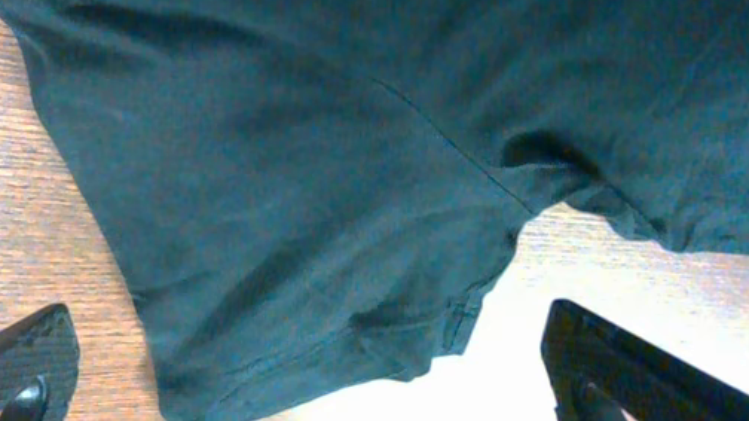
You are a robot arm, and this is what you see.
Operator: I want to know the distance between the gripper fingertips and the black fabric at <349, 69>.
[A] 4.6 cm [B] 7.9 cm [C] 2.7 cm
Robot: B
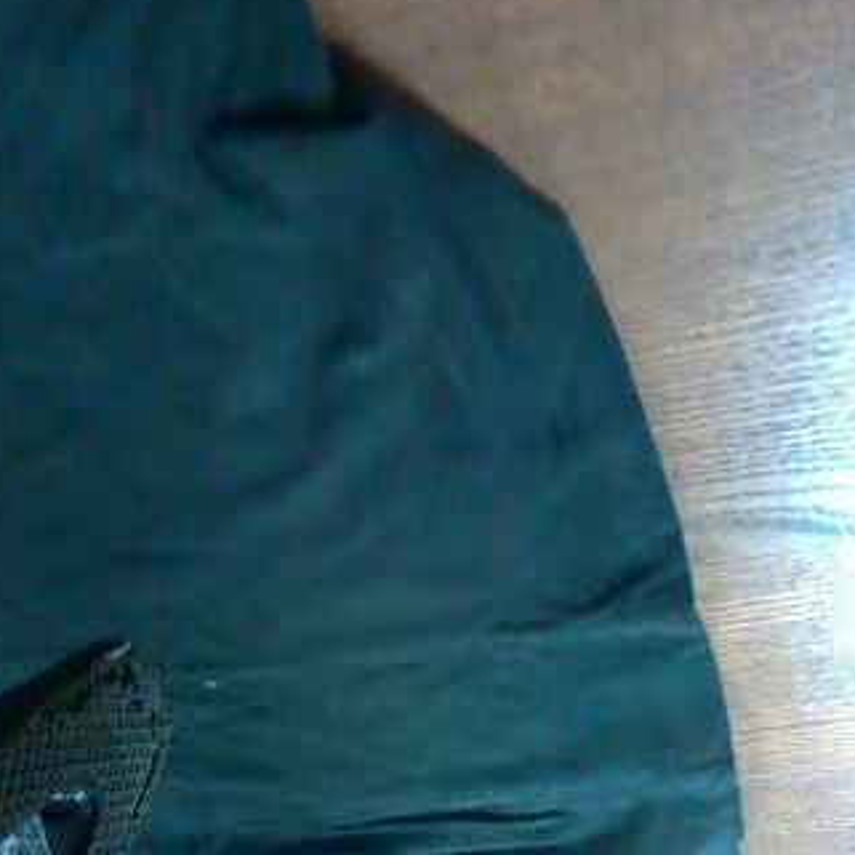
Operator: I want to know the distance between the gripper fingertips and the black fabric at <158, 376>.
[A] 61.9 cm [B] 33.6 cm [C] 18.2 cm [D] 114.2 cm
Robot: C
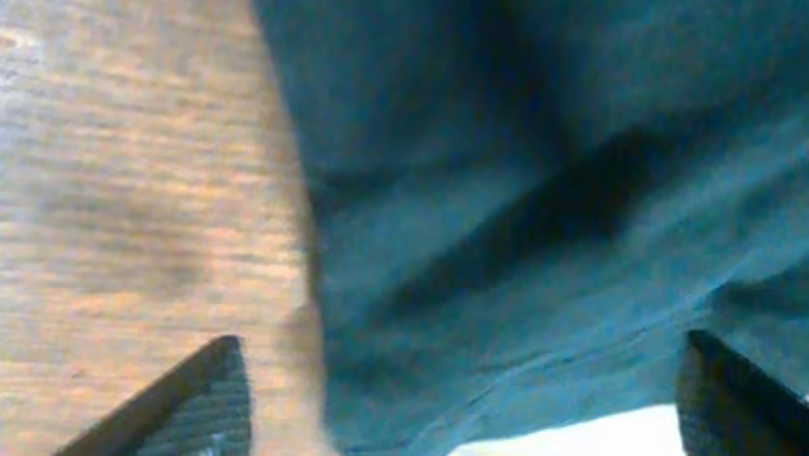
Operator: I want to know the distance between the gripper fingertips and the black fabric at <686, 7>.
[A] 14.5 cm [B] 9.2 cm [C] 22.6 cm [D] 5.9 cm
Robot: D
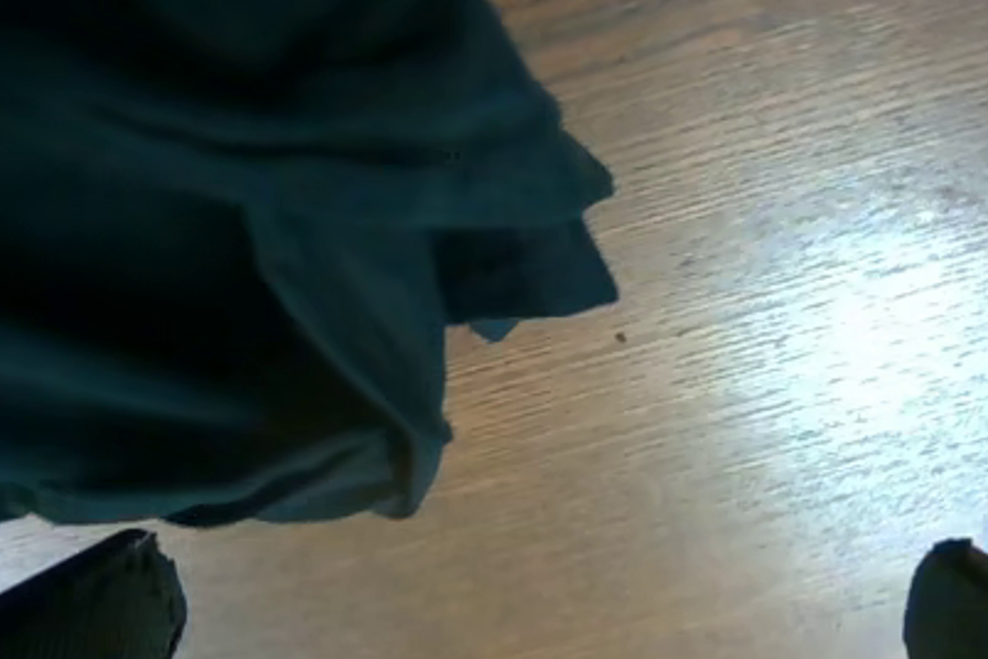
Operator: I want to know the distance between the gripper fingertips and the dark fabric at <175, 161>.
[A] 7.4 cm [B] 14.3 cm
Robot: B
